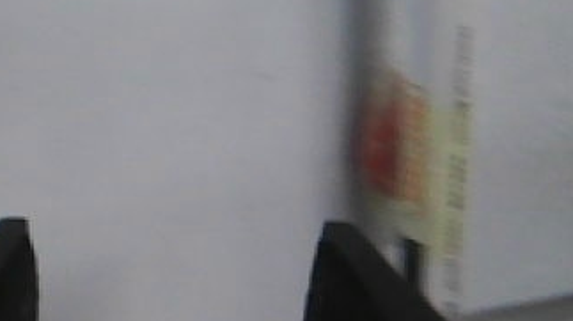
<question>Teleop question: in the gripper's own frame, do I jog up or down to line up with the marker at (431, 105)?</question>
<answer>down</answer>
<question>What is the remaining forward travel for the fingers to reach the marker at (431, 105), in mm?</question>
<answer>117 mm</answer>
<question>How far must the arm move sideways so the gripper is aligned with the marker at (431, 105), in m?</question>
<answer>0.070 m to the right</answer>
